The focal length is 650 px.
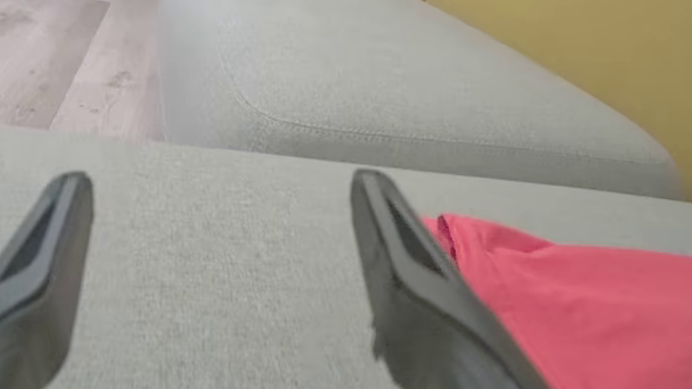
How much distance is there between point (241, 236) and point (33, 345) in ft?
0.88

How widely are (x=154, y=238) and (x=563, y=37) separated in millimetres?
989

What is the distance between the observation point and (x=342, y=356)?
0.909 feet

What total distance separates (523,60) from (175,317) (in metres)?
0.87

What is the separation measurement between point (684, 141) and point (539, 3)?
447 mm

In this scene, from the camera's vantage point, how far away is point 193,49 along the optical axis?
90.8 centimetres

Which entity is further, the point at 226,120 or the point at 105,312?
the point at 226,120

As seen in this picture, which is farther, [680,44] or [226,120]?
[680,44]

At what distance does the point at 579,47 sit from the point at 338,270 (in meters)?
0.90

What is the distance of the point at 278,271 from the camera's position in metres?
0.32

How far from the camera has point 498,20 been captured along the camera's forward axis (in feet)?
4.46

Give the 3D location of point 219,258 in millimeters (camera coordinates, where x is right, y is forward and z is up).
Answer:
(-62, 316, -31)

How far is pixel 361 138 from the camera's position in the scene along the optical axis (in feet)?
2.18

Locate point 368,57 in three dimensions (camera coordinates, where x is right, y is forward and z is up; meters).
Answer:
(0.026, 0.801, 0.168)

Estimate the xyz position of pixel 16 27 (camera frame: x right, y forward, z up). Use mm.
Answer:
(-952, 1719, 486)

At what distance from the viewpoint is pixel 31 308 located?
72 mm

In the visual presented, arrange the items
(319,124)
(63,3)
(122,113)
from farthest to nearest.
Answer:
(63,3), (122,113), (319,124)

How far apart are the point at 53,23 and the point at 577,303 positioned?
192.1 centimetres

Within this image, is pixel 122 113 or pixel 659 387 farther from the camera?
pixel 122 113

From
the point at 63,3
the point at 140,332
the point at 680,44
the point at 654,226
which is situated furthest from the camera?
the point at 63,3

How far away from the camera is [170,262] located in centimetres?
30.4

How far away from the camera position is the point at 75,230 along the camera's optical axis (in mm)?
88

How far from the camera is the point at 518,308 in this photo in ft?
0.96
